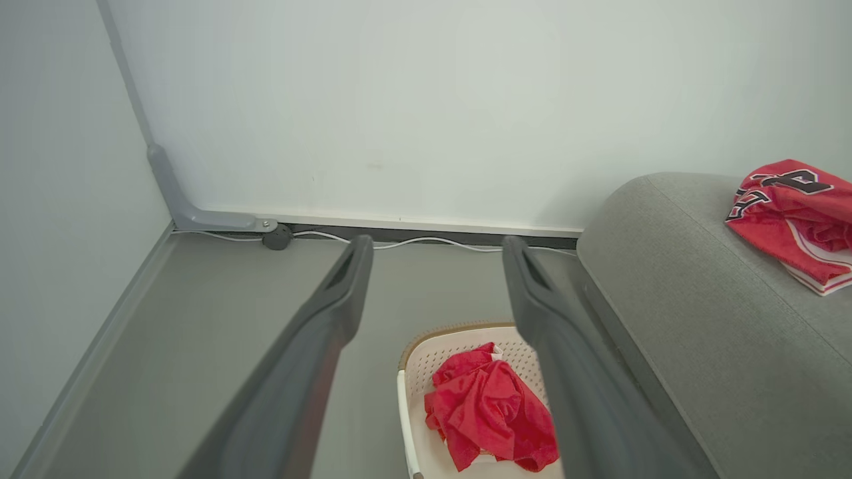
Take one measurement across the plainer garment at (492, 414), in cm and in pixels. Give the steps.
Physical size ≈ 13.1 cm
Opposite edges: (447, 446), (530, 390)
Size in pixels = √((530 - 447)² + (446 - 390)²) = 100 px
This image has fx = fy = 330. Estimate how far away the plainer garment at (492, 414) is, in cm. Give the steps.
Depth = focal length · physical size / size in pixels = 330 · 13.1 / 100 = 43.2 cm
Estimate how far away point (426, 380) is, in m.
0.486
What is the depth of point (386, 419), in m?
0.461
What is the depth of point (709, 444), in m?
0.393
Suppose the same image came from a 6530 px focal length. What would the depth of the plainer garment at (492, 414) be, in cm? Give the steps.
Depth = focal length · physical size / size in pixels = 6530 · 13.1 / 100 = 855.4 cm
